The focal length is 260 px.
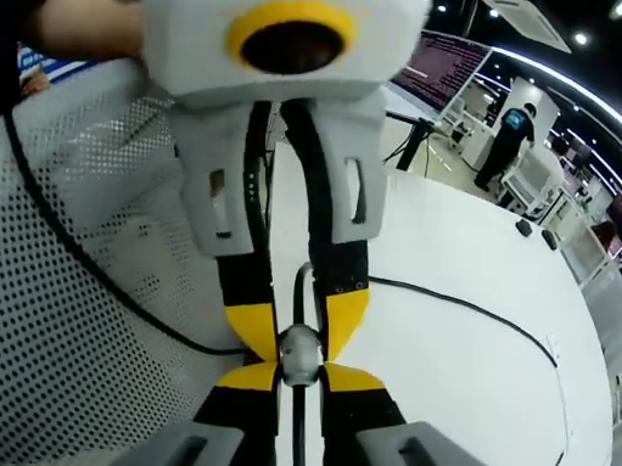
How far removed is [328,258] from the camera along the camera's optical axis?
0.10 meters

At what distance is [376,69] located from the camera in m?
0.06

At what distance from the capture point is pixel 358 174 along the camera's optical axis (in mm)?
99

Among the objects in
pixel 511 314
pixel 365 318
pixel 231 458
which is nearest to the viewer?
pixel 231 458

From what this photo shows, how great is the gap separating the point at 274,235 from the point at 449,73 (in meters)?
0.55

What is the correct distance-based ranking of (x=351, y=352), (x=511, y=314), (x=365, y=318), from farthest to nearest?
(x=511, y=314) > (x=365, y=318) > (x=351, y=352)

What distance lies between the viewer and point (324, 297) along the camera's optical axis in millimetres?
108

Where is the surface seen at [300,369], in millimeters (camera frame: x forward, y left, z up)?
(106, 5, -62)

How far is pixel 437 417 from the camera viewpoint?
0.20 meters

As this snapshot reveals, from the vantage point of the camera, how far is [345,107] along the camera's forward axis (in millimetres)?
89

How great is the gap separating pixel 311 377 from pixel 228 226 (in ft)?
0.25

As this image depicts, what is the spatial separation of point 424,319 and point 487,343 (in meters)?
0.13

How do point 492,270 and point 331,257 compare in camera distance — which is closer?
point 331,257

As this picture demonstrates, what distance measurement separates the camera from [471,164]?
3.29 meters

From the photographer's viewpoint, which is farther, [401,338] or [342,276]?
[401,338]

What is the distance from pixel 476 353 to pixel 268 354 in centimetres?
31.9

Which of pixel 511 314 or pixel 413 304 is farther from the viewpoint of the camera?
pixel 511 314

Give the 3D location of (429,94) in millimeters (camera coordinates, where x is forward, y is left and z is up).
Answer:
(504, -280, 335)

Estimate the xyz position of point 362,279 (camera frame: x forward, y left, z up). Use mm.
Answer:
(107, -22, -20)

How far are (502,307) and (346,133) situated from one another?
0.45 m

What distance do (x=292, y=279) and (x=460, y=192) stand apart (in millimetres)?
576

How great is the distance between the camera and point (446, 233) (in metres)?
0.45

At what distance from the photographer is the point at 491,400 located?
0.22m
